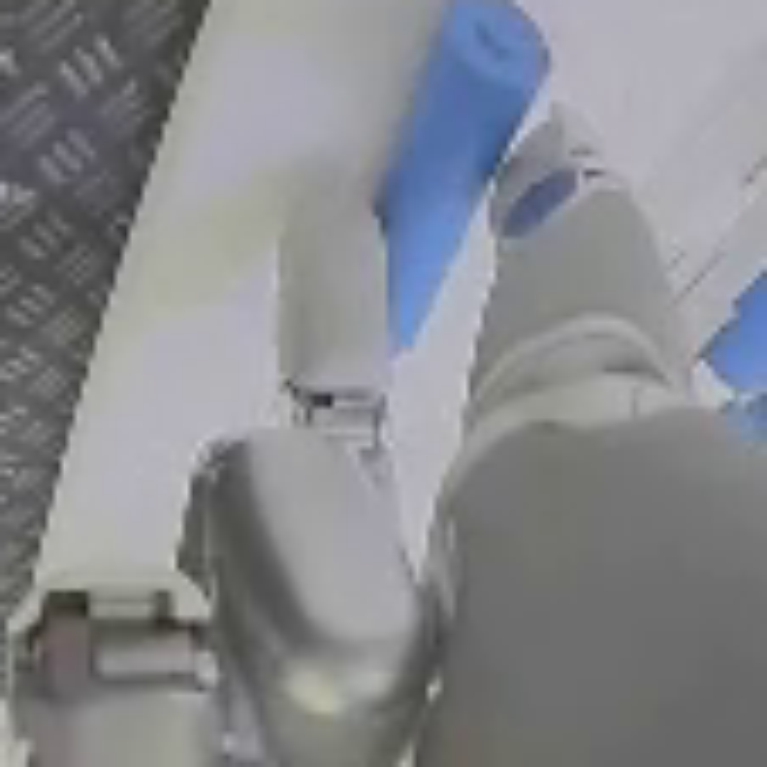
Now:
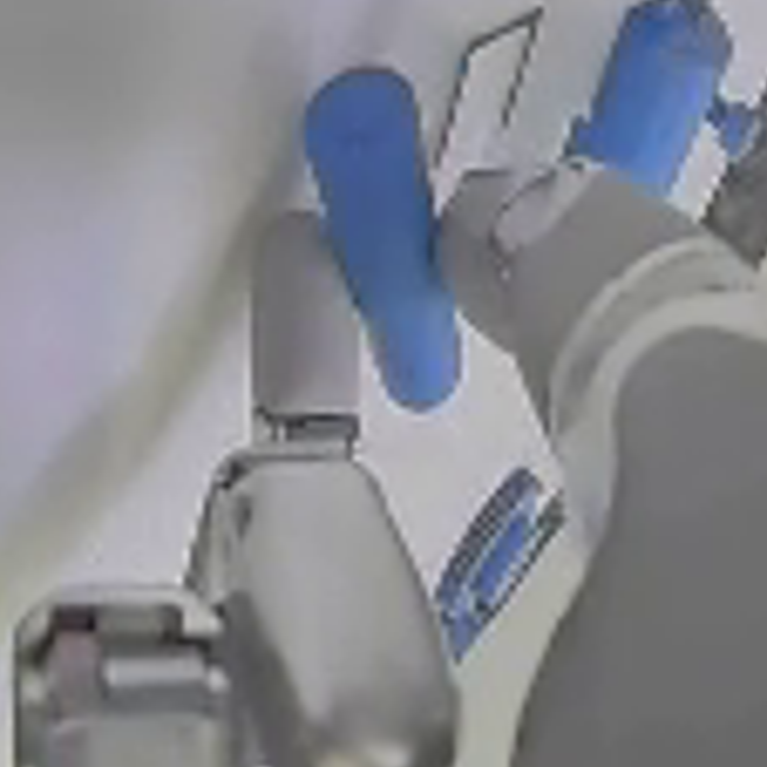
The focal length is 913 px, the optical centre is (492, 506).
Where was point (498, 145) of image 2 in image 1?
out of view
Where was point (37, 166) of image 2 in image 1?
out of view
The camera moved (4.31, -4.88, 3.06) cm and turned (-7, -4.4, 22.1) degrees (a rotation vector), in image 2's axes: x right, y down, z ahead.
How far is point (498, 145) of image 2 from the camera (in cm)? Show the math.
In image 1: out of view, so can't triangulate
Depth ≈ 14.0 cm
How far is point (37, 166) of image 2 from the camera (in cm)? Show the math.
In image 1: out of view, so can't triangulate
Depth ≈ 8.3 cm
